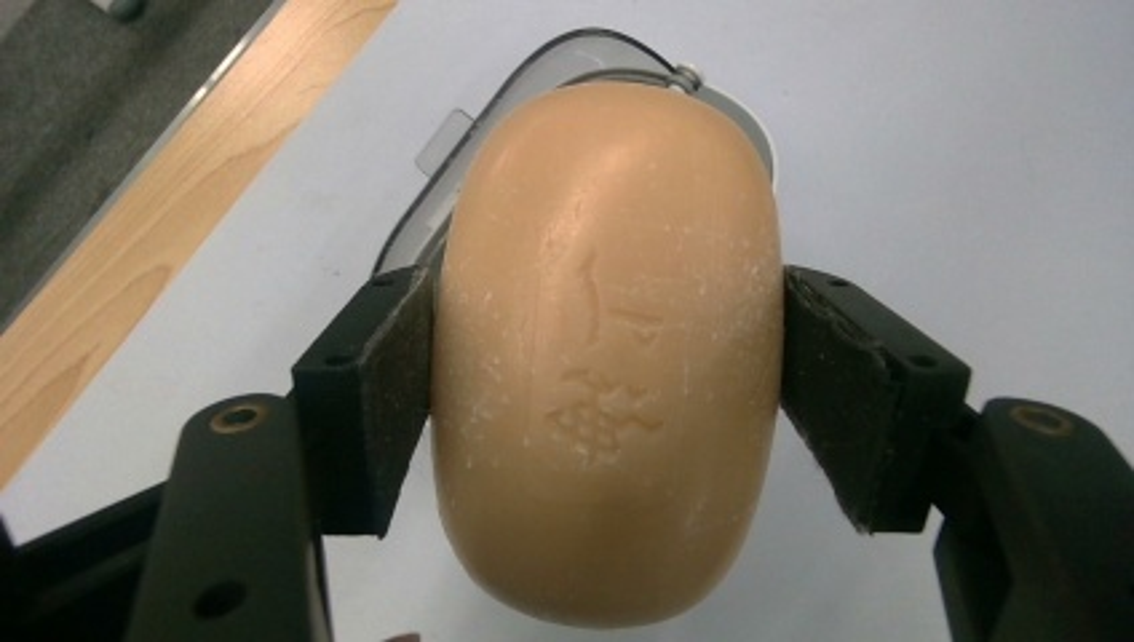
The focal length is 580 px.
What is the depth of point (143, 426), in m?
0.219
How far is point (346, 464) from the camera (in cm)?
7.3
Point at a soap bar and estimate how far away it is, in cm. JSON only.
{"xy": [608, 333], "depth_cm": 7.9}
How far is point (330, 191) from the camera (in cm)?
23.2
